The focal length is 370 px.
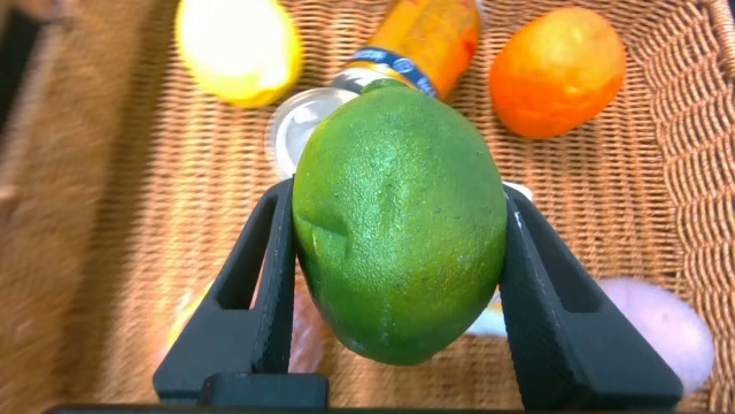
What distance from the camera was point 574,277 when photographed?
9.4cm

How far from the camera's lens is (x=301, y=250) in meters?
0.112

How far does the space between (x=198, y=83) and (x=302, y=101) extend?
3.53 inches

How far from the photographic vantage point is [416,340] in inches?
4.07

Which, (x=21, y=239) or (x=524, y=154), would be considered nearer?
(x=21, y=239)

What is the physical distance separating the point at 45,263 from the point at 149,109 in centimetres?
11.0

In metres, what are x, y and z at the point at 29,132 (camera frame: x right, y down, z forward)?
(-0.154, -0.036, 0.169)

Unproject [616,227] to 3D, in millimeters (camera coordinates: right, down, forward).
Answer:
(176, 11, 259)

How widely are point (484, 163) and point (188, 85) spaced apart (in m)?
0.221

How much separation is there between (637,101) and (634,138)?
0.114ft

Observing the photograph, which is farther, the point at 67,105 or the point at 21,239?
the point at 67,105

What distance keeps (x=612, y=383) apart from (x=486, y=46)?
274 mm

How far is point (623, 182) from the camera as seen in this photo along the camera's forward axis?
0.886ft

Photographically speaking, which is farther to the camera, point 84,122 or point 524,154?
point 524,154

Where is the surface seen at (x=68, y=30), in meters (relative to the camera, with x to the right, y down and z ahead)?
(-0.150, -0.091, 0.187)

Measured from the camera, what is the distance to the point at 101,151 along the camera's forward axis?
0.216 m

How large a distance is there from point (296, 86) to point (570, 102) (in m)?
0.172

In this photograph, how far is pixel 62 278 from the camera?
0.193 m

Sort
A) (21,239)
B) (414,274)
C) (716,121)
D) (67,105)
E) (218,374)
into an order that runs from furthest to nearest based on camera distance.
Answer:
(716,121) → (67,105) → (21,239) → (414,274) → (218,374)

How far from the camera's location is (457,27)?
0.220m

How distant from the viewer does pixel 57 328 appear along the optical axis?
19.1cm

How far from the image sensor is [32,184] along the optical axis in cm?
17.1

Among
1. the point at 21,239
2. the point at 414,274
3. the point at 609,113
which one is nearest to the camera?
the point at 414,274
